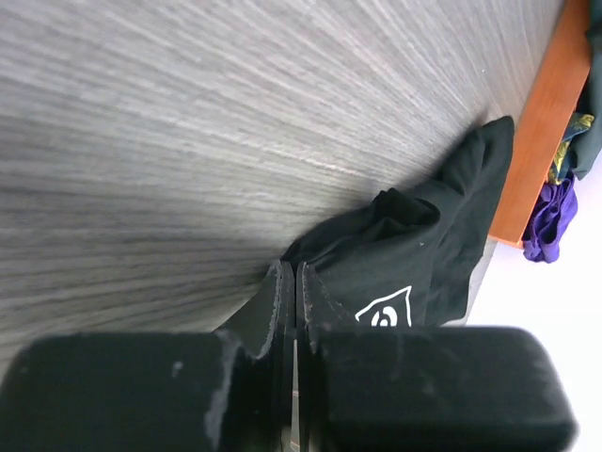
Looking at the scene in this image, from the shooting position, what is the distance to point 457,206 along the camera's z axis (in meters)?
0.25

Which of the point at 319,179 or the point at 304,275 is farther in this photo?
the point at 319,179

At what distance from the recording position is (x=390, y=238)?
185 millimetres

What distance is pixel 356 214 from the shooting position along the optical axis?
186 mm

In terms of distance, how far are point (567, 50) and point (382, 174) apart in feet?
1.24

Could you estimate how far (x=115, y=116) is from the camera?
0.08 meters

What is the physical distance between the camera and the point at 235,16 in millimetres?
100

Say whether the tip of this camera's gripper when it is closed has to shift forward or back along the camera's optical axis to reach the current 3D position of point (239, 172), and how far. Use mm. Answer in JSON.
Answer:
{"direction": "back", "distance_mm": 30}

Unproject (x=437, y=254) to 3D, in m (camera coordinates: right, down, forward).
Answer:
(0.108, 0.021, 0.294)

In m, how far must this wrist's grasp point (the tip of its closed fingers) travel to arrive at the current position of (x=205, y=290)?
0.04

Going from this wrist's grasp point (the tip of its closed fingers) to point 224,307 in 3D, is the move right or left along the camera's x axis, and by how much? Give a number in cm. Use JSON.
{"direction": "left", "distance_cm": 2.5}

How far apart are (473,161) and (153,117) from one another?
24.1 centimetres

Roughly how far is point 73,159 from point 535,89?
0.50 meters

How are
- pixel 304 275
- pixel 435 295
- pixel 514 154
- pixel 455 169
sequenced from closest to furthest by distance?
1. pixel 304 275
2. pixel 455 169
3. pixel 435 295
4. pixel 514 154

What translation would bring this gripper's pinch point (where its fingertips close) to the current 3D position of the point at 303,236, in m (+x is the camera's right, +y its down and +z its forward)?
(0.004, -0.014, 0.011)

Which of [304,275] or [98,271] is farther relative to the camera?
[304,275]

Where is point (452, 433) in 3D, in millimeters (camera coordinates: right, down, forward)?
(12, 16, 29)

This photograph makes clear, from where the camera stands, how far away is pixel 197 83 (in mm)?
97

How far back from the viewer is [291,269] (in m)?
0.14

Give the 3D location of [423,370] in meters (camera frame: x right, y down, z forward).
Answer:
(0.011, 0.012, 0.032)

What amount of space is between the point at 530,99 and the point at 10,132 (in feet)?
1.66

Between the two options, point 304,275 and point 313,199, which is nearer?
point 304,275

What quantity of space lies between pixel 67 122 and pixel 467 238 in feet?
1.04

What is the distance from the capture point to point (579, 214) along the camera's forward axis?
61.4 centimetres

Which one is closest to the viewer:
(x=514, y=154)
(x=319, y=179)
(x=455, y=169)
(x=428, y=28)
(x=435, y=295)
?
(x=319, y=179)

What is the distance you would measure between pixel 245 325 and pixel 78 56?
0.218 ft

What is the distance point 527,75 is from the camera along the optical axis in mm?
395
